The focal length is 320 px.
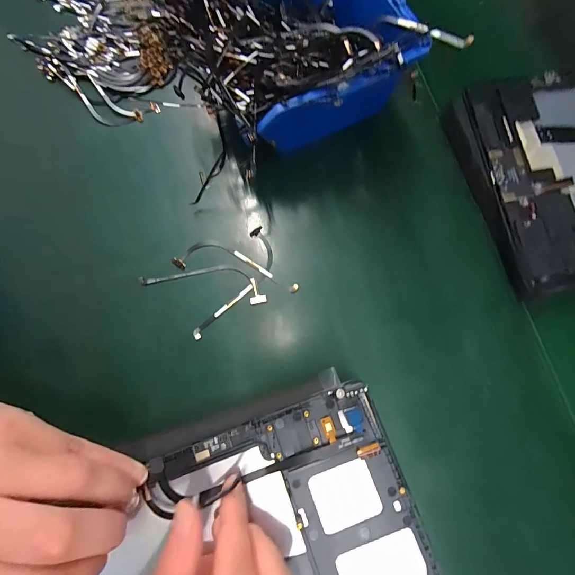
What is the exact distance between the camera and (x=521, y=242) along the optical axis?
204 mm

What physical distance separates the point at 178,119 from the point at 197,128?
0.02 meters

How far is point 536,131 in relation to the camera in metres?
0.22

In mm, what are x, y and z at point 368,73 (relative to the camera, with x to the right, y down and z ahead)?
(45, -119, 180)

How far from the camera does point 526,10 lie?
1.475ft

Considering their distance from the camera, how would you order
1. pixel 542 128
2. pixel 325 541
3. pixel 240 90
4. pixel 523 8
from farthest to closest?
1. pixel 523 8
2. pixel 542 128
3. pixel 240 90
4. pixel 325 541

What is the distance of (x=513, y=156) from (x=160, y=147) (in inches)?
10.26

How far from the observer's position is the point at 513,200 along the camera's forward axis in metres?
0.21

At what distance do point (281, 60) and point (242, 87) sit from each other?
0.094ft

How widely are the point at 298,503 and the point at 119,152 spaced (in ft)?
0.92

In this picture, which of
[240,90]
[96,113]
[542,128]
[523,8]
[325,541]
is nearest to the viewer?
[325,541]

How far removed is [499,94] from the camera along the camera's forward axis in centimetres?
22.2

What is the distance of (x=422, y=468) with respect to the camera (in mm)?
290

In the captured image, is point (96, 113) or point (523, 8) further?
point (523, 8)

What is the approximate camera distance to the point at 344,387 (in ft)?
0.60

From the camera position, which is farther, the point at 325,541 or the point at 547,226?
the point at 547,226

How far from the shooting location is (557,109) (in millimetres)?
225

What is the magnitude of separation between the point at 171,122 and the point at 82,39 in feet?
0.33

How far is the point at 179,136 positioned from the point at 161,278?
0.13 metres

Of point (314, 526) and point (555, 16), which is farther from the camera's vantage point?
point (555, 16)

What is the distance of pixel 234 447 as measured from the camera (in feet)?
0.59

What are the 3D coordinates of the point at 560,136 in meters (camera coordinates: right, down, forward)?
(0.187, -0.103, 0.222)

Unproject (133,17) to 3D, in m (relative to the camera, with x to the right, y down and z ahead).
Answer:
(-0.124, -0.217, 0.260)
